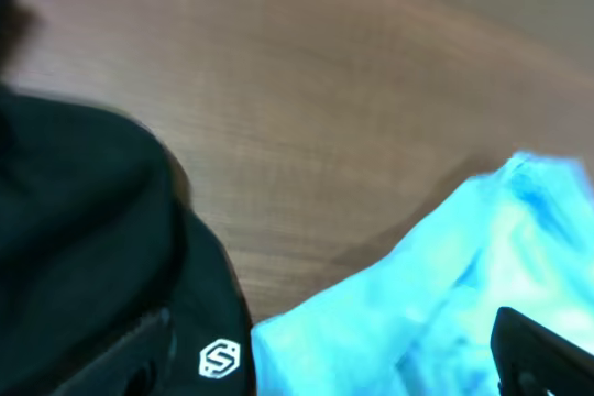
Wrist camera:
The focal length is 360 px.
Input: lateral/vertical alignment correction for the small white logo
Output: That's 2.1 in left and 2.7 in down.
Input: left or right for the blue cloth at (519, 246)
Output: Looks like right.
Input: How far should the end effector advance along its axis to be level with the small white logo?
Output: 1.7 in along the approach axis.
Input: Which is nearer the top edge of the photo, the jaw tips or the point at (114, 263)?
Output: The point at (114, 263) is nearer the top of the photo than the jaw tips.
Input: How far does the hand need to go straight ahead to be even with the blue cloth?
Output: That'd be 5.4 in.
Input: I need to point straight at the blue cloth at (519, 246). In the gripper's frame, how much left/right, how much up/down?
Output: Move the gripper 5.1 in right and 2.6 in down.
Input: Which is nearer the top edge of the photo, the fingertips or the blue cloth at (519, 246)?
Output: The blue cloth at (519, 246) is closer to the top edge than the fingertips.
